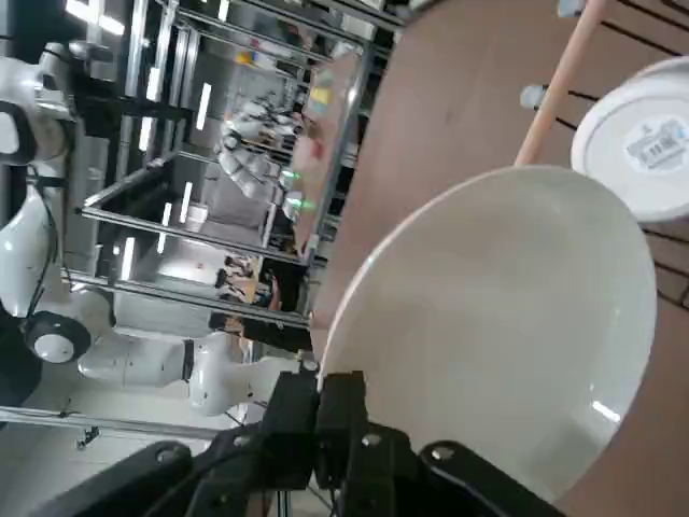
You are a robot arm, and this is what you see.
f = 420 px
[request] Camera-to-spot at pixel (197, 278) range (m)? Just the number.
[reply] 6.35
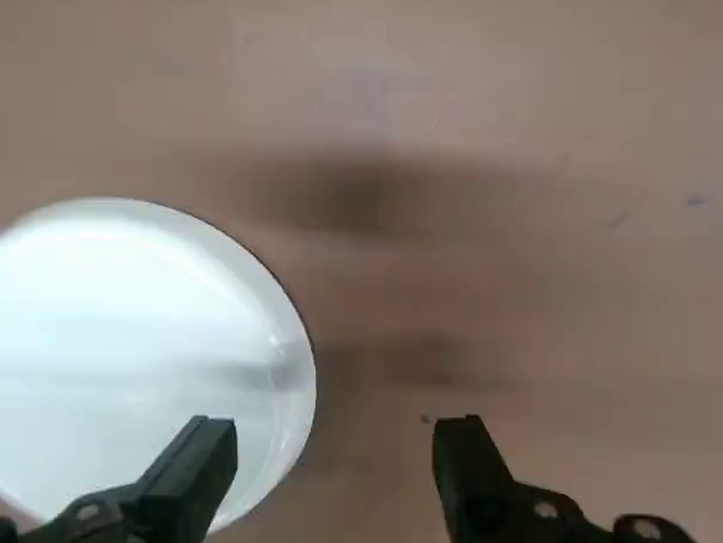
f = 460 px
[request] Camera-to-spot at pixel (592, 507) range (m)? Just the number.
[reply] 0.25
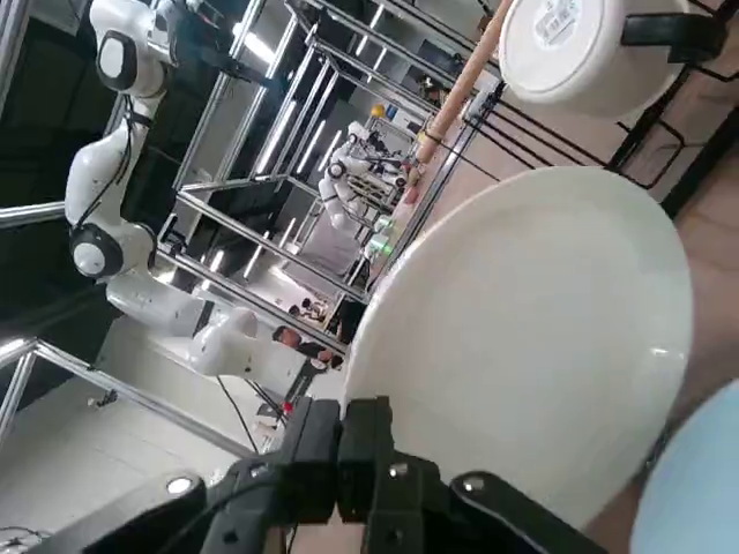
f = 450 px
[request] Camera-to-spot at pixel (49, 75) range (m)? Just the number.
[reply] 2.99
